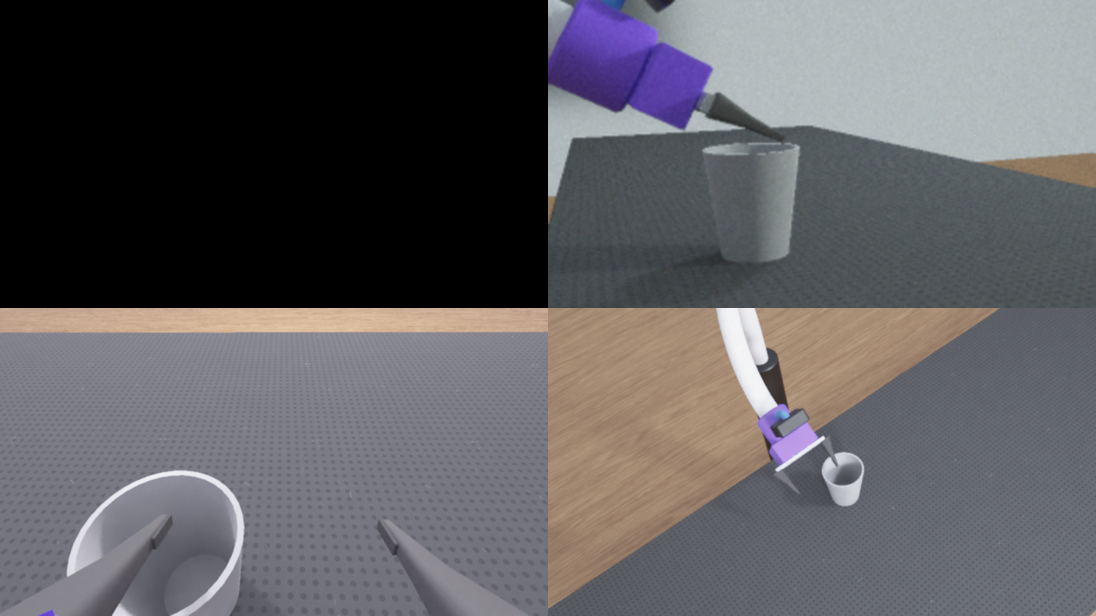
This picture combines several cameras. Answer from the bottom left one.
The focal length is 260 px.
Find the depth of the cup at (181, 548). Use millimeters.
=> about 194mm
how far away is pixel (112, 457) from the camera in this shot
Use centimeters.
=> about 28.3cm
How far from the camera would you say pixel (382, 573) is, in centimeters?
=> about 20.0cm
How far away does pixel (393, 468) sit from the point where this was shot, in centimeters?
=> about 26.9cm
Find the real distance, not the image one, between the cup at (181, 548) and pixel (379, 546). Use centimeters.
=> about 15.7cm
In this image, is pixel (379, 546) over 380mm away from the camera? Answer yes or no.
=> no
